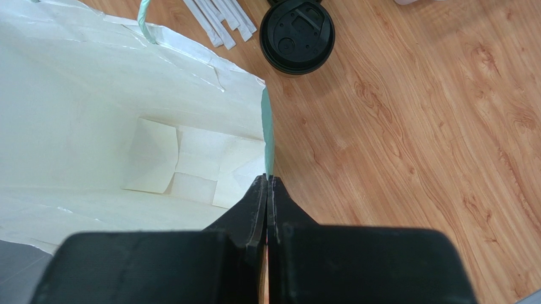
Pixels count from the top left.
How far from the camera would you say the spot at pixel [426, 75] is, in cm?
Around 42 centimeters.
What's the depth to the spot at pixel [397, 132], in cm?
The camera is 42 centimeters from the spot at pixel [397, 132].
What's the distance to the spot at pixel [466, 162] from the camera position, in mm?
The depth is 425 millimeters.
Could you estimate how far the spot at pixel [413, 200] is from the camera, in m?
0.42 meters.
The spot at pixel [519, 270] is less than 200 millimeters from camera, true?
no
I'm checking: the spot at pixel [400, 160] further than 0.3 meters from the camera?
yes
